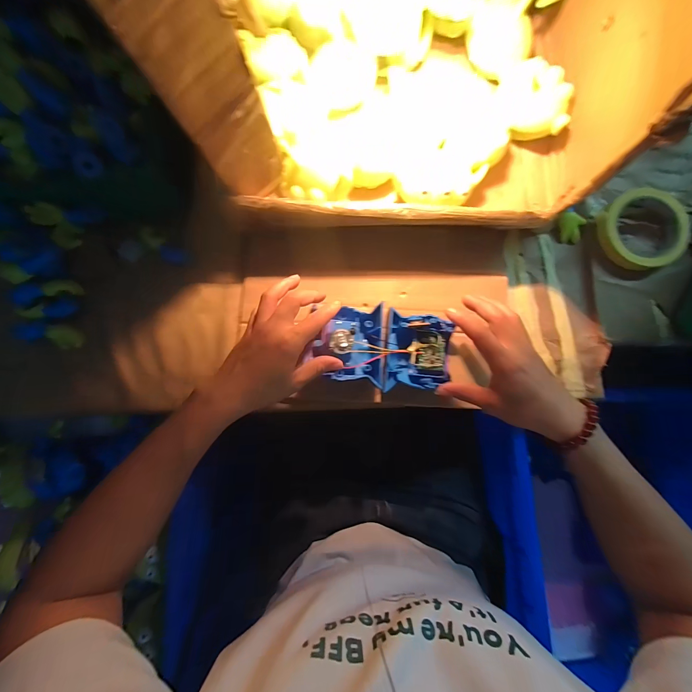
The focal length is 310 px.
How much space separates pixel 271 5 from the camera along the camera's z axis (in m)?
0.350

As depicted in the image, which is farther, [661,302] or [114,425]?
[114,425]

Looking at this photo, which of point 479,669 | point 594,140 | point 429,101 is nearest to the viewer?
point 479,669

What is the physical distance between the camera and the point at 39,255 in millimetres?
351

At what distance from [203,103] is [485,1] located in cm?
43.0

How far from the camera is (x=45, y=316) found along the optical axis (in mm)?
356

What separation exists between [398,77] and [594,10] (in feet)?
0.719

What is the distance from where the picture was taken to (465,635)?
0.747 ft

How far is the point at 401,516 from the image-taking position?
0.437 metres

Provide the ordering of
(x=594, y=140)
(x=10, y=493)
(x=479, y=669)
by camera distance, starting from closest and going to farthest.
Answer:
1. (x=479, y=669)
2. (x=594, y=140)
3. (x=10, y=493)

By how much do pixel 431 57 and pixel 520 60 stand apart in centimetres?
11.4

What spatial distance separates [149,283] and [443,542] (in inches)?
20.16

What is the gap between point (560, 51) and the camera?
407 mm

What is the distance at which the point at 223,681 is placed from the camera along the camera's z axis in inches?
8.10

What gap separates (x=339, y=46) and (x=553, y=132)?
28.5 cm

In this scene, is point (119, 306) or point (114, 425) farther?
point (114, 425)

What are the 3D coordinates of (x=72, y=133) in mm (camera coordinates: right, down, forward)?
(-255, -199, 291)

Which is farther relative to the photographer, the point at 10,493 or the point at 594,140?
the point at 10,493

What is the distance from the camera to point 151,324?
0.374 metres

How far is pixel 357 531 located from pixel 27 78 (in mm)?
589

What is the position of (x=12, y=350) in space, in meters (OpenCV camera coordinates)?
(-0.555, 0.008, 0.519)

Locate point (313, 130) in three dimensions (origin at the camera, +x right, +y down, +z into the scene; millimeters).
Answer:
(-44, -294, 426)

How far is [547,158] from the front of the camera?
424mm
